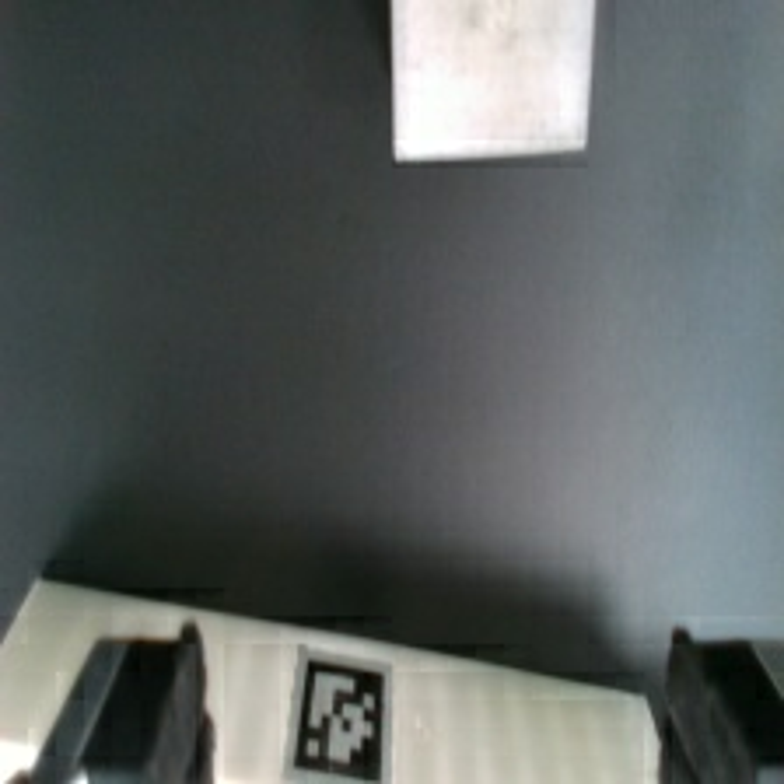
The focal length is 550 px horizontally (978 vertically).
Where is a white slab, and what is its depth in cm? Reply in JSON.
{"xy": [470, 78], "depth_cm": 8.5}
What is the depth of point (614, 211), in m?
0.121
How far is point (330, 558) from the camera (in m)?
0.142
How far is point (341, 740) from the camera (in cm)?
13.1
